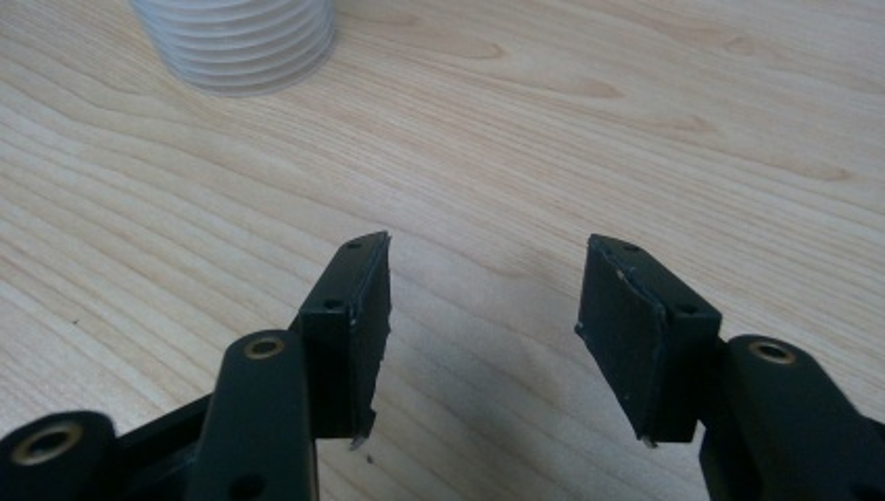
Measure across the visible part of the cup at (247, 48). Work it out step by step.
Physical size: about 6.2 cm
Edges: (155, 48), (330, 48)
Size in pixels = 330 - 155 = 175 px
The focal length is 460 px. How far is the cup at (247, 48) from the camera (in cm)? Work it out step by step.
Depth = focal length * physical size / size in pixels = 460 * 6.2 / 175 = 16.3 cm
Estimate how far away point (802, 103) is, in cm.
17.8
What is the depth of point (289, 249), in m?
0.136
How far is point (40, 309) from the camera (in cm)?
12.4
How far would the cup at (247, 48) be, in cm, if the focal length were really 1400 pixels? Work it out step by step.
Depth = focal length * physical size / size in pixels = 1400 * 6.2 / 175 = 49.6 cm
